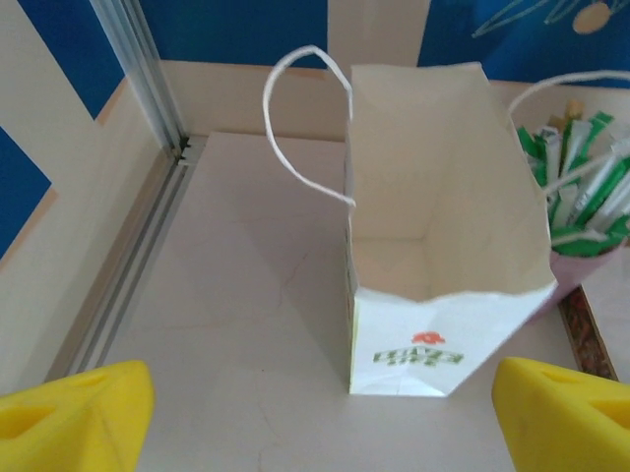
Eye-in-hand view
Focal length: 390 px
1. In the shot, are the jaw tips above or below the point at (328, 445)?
Above
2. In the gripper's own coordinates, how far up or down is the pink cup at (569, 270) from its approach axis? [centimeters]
Down: 11.3 cm
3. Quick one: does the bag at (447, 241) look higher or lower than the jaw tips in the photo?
Higher
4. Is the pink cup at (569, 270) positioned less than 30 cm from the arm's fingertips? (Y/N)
N
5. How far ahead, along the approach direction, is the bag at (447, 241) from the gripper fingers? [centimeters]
31.6 cm
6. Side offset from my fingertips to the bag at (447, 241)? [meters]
Right: 0.142 m
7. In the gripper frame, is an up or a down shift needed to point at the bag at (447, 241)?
Down
